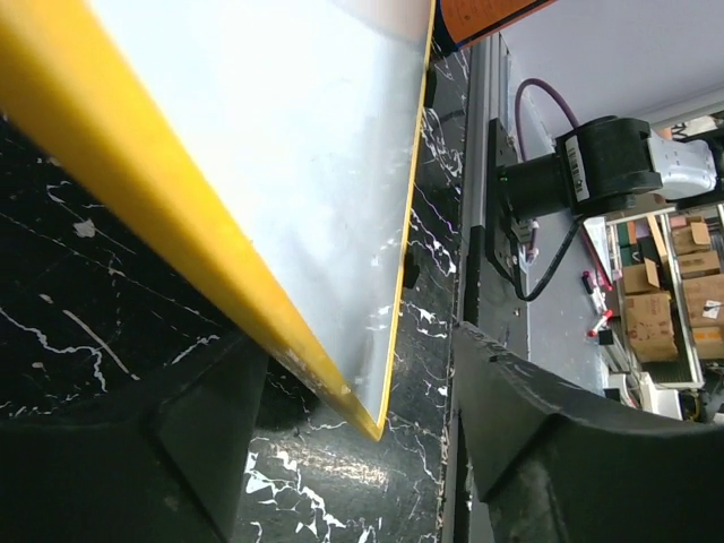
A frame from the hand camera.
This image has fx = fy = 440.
When the point at (506,285) and the point at (525,365) are compared by camera distance, the farther is the point at (506,285).
Comparing the point at (545,380) with the point at (72,398), the object at greater depth is the point at (72,398).
The photo places the point at (188,432) at a depth of 8 centimeters.
The 3D distance between the point at (525,365) and the point at (544,525) comes to 4 centimeters.
Judging by eye, the point at (554,291) is 61 centimeters from the camera.
Judging by eye, the point at (544,525) is 7 centimeters from the camera.
